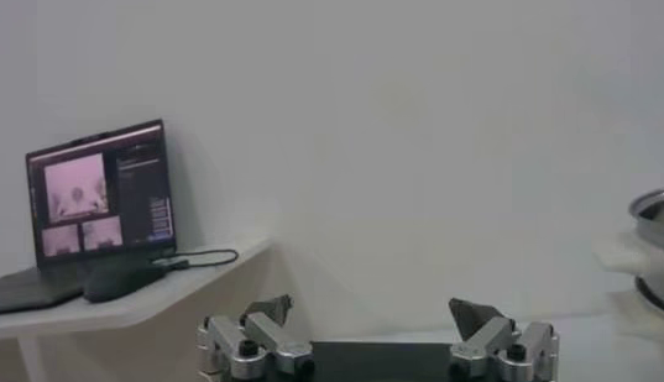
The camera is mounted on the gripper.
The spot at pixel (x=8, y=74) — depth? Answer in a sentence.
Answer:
I'd say 944 millimeters.
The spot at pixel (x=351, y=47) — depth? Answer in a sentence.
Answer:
I'd say 704 millimeters.
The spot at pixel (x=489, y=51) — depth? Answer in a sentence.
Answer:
I'd say 636 millimeters.
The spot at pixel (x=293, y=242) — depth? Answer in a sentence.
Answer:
I'd say 765 millimeters.
